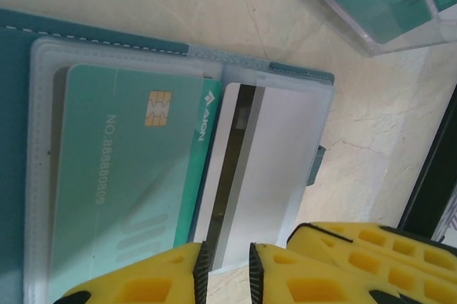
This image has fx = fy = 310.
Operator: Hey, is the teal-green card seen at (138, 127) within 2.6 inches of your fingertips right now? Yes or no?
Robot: yes
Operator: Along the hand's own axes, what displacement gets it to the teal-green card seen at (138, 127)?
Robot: 1.1 inches to the left, 1.4 inches up and 0.6 inches forward
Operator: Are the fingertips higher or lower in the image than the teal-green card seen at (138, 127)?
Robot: lower
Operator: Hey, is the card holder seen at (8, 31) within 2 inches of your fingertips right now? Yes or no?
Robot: no
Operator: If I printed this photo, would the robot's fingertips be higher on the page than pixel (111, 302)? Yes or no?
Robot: yes
